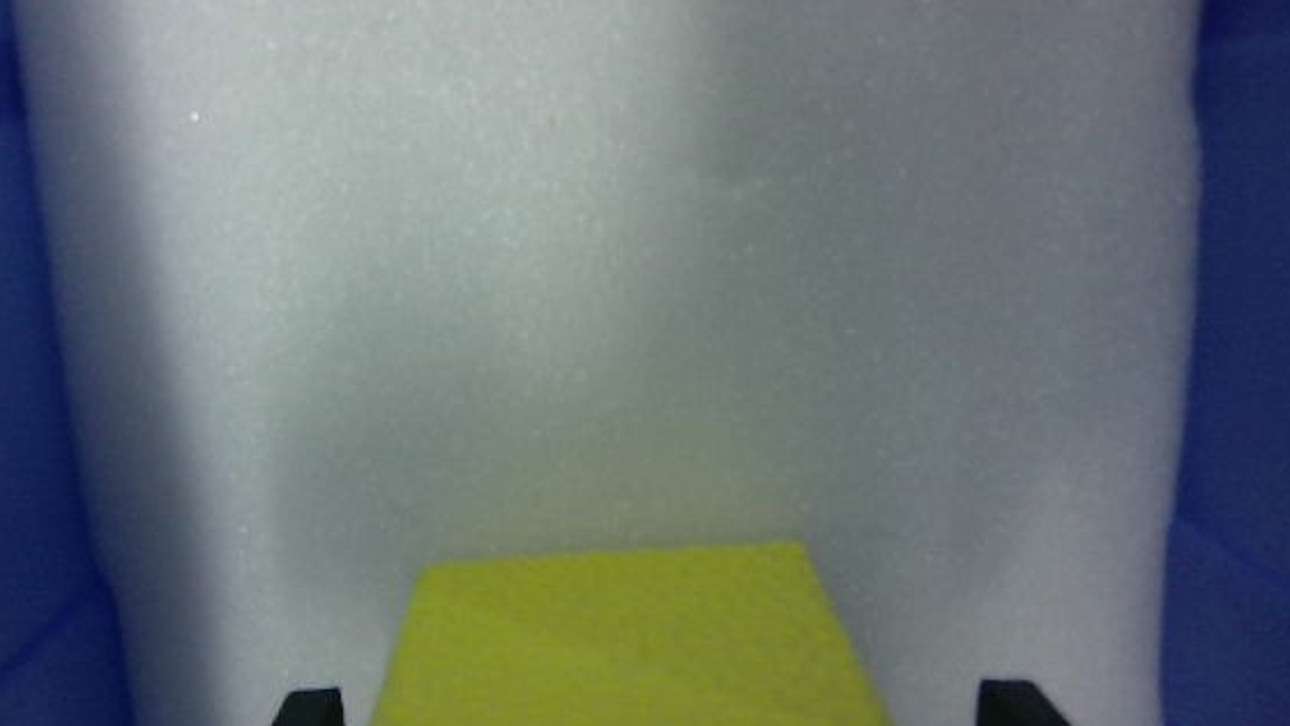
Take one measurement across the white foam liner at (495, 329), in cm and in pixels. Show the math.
Physical size: about 17.6 cm
Opposite edges: (63, 329), (1187, 329)
Size in the image = 1187 - 63 = 1124 px
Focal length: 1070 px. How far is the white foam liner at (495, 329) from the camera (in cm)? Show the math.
Depth = focal length * physical size / size in the image = 1070 * 17.6 / 1124 = 16.8 cm
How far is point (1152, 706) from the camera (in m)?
0.178
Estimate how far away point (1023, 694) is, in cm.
13.3
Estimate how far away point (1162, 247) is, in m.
0.164
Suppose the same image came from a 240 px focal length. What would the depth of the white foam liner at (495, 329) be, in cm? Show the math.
Depth = focal length * physical size / size in the image = 240 * 17.6 / 1124 = 3.8 cm
